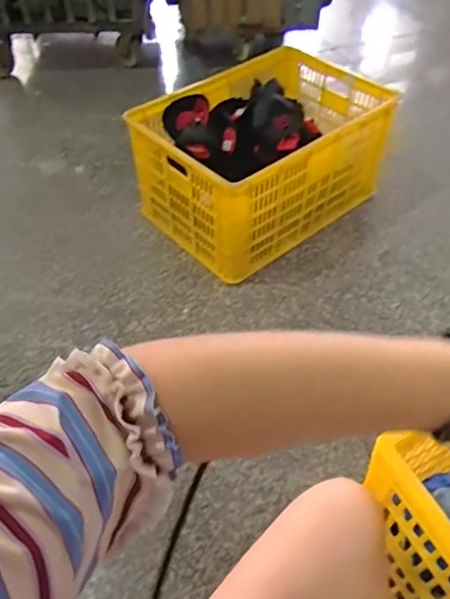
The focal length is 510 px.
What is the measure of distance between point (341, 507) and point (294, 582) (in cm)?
8.9

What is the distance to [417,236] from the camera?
141.5cm

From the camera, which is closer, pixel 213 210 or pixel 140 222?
pixel 213 210

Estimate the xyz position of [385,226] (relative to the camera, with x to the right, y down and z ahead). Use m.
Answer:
(0.448, -0.203, 1.432)

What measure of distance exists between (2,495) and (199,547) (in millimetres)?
753

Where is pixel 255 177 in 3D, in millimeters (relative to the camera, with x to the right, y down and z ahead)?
(64, -261, 1093)

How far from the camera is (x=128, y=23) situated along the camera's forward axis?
1859 millimetres

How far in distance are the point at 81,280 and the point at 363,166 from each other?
800 mm

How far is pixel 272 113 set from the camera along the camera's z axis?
1298 mm

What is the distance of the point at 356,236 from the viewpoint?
55.02 inches

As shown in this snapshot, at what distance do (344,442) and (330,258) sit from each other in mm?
525

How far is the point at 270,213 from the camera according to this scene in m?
1.22

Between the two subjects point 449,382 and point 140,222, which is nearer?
point 449,382

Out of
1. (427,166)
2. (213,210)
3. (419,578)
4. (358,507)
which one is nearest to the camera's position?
(358,507)

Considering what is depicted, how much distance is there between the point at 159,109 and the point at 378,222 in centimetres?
67.0

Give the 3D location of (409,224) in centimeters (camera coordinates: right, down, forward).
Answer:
(51.9, -21.1, 144.5)

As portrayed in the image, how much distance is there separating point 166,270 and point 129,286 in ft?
0.33

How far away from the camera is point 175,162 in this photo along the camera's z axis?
120.3cm

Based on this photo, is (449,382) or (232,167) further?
(232,167)

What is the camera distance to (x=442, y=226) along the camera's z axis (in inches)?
56.84

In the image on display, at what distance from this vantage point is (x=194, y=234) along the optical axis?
4.237 ft

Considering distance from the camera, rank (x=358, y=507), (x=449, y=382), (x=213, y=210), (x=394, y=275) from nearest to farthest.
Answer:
(x=449, y=382) → (x=358, y=507) → (x=213, y=210) → (x=394, y=275)

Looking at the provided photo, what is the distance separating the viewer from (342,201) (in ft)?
4.62
